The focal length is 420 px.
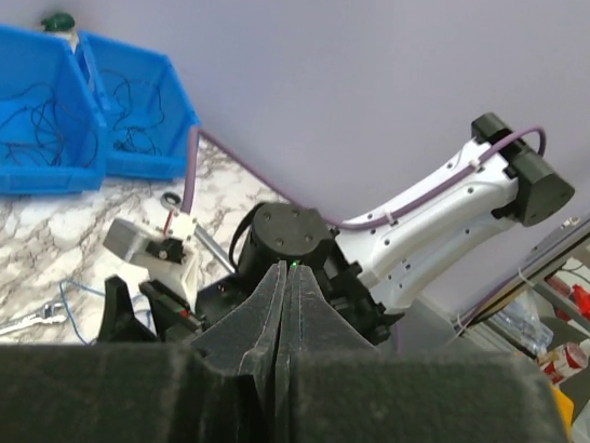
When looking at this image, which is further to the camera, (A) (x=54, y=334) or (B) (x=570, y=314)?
(B) (x=570, y=314)

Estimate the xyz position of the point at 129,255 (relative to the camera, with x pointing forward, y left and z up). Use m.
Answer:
(0.294, 0.114, -0.023)

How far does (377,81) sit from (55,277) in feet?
1.931

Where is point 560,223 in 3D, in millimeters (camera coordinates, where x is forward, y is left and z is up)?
(746, -482, -3)

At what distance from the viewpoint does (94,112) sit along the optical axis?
0.571 metres

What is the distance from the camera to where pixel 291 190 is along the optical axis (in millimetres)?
914

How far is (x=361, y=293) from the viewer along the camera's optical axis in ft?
1.432

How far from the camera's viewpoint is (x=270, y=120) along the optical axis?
2.820 feet

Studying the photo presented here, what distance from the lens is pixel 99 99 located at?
0.599 m

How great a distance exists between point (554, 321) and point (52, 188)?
135.3 cm

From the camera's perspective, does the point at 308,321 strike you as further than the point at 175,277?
No

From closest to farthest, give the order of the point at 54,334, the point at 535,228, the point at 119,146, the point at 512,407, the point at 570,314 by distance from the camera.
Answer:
the point at 512,407 < the point at 54,334 < the point at 119,146 < the point at 535,228 < the point at 570,314

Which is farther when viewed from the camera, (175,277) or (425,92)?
(425,92)

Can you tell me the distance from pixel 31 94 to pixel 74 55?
103 millimetres

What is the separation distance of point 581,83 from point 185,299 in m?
0.679

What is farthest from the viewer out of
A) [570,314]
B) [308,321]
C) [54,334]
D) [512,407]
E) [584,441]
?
[584,441]

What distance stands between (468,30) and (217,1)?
451 mm

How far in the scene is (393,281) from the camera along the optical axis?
0.537m

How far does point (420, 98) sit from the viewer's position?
0.740 metres

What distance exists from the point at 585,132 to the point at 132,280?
0.733 m

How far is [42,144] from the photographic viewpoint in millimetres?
630

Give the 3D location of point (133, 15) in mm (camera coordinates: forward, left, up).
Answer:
(858, 325, 415)

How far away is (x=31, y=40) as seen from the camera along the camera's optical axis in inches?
24.40
